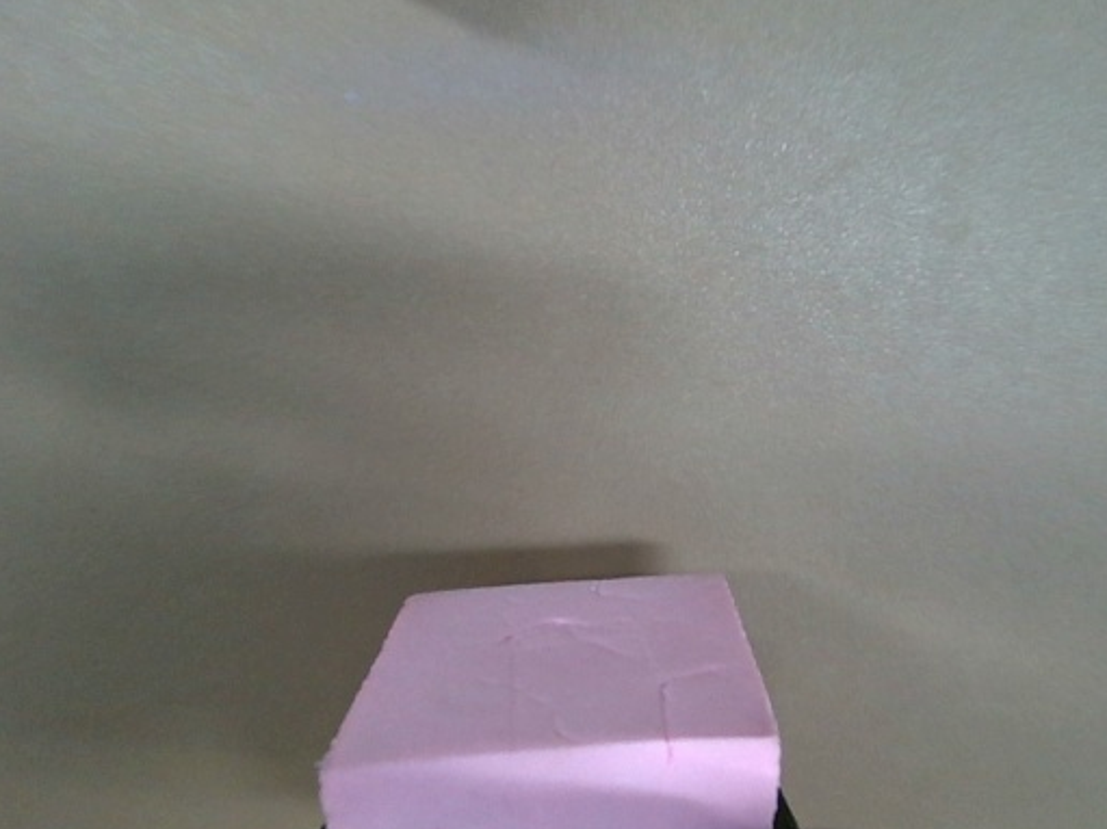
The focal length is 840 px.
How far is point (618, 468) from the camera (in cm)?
19.0
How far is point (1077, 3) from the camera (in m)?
0.172
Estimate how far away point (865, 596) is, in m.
0.201
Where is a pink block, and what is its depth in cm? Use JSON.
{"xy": [551, 769], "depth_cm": 11.2}
